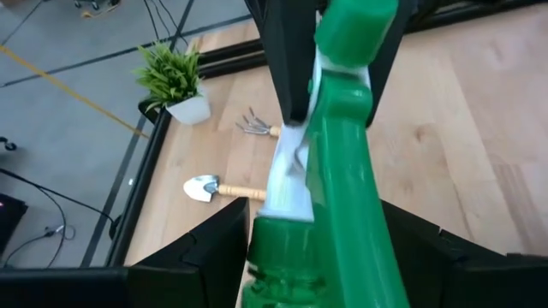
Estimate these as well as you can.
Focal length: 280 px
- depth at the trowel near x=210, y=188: 454 mm
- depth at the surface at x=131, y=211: 473 mm
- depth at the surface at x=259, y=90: 552 mm
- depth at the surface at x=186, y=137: 548 mm
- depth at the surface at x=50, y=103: 2741 mm
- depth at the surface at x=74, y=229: 1729 mm
